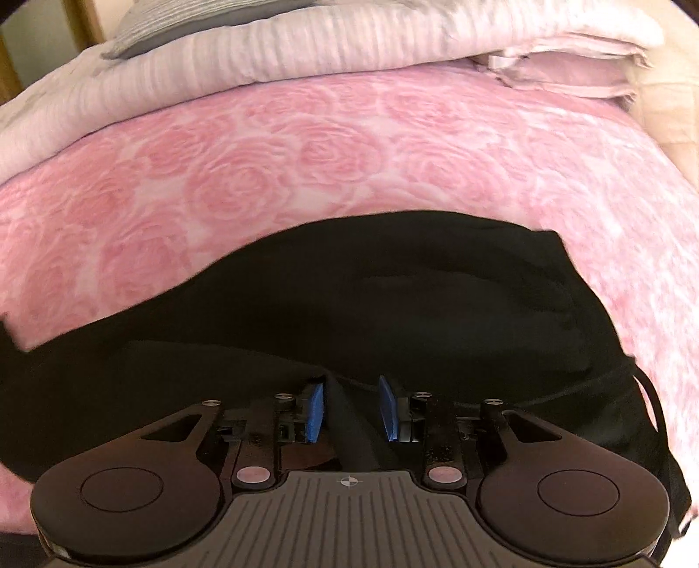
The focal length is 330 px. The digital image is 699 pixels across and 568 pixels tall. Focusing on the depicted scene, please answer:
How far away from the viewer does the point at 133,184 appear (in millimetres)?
325

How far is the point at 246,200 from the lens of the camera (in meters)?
0.305

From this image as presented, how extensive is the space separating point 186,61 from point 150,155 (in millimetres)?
169

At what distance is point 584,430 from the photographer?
0.498 feet

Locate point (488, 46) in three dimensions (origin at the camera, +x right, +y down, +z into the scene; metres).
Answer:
(0.234, -0.432, 0.386)

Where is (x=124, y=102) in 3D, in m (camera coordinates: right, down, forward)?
(-0.368, -0.329, 0.364)

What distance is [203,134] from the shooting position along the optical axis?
364mm

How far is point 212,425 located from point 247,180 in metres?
0.301

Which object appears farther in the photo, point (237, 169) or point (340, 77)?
point (340, 77)

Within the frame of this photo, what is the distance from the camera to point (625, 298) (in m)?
0.247

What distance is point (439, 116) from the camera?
0.379 m

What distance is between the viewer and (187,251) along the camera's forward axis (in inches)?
10.92

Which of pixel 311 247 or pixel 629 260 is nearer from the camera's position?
pixel 311 247

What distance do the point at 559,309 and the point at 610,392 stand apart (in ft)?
0.231

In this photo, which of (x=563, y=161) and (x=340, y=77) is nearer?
(x=563, y=161)

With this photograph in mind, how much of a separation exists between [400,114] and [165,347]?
0.385 meters

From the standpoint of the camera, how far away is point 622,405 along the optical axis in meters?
0.155

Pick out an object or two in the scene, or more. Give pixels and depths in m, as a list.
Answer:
- rose bed (306, 153): 0.337 m
